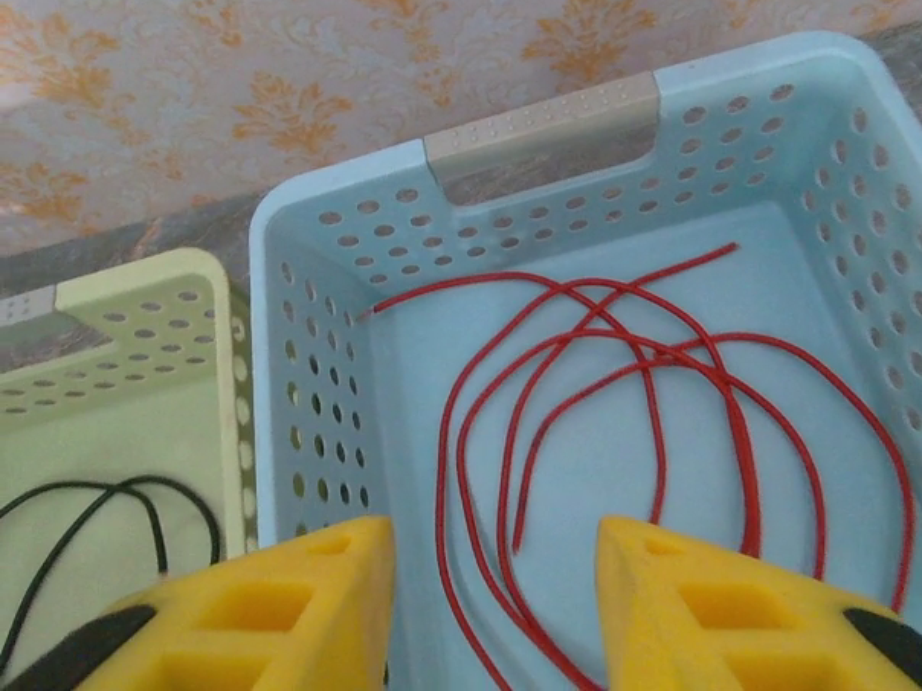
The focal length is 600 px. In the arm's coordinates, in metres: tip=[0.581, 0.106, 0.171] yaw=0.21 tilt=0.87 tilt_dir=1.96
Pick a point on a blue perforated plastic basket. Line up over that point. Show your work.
Blue perforated plastic basket: pixel (791, 153)
Going straight down, the gripper lands at: (577, 557)
Gap right in the image ≈ 0.092 m
Gap up in the image ≈ 0.140 m
Image right, in the arm's axes = (cos(yaw), sin(yaw)) = (cos(0.21), sin(0.21)) = (0.978, 0.208)
Image up, in the arm's axes = (-sin(yaw), cos(yaw)) = (-0.208, 0.978)
Move = gap right × image right + gap up × image up = 0.092 × (0.978, 0.208) + 0.140 × (-0.208, 0.978) = (0.061, 0.156) m
Goal = tip + move = (0.581, 0.106) + (0.061, 0.156) = (0.642, 0.262) m
Distance to move = √(0.061² + 0.156²) = 0.168 m
Already lined up (within 0.02 m)? 0.168 ≥ 0.02, so no
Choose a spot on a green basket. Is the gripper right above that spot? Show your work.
Green basket: pixel (150, 397)
Going straight down, the gripper lands at: (577, 557)
Gap right in the image ≈ -0.193 m
Gap up in the image ≈ 0.070 m
Image right, in the arm's axes = (cos(yaw), sin(yaw)) = (cos(0.21), sin(0.21)) = (0.978, 0.208)
Image up, in the arm's axes = (-sin(yaw), cos(yaw)) = (-0.208, 0.978)
Move = gap right × image right + gap up × image up = -0.193 × (0.978, 0.208) + 0.070 × (-0.208, 0.978) = (-0.203, 0.028) m
Goal = tip + move = (0.581, 0.106) + (-0.203, 0.028) = (0.378, 0.134) m
Distance to move = √((-0.203)² + 0.028²) = 0.205 m
Lined up (within 0.02 m)? 0.205 ≥ 0.02, so no
